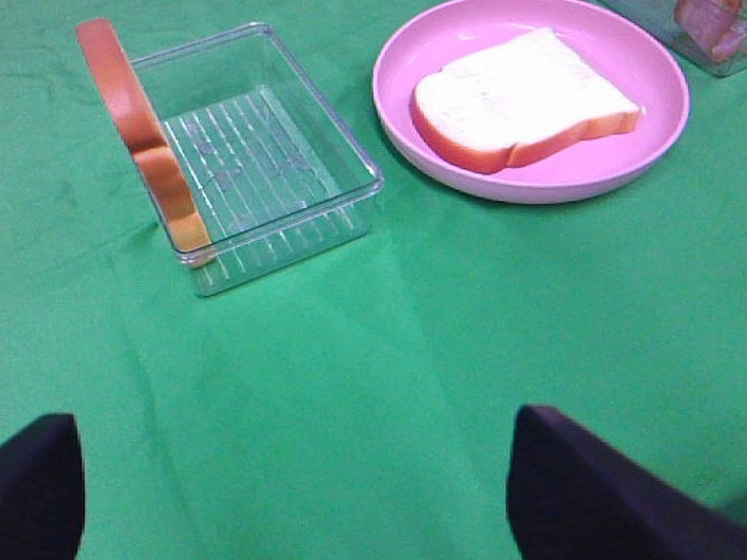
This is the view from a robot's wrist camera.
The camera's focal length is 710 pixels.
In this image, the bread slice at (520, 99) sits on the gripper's right.
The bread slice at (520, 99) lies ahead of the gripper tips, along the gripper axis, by 16 in.
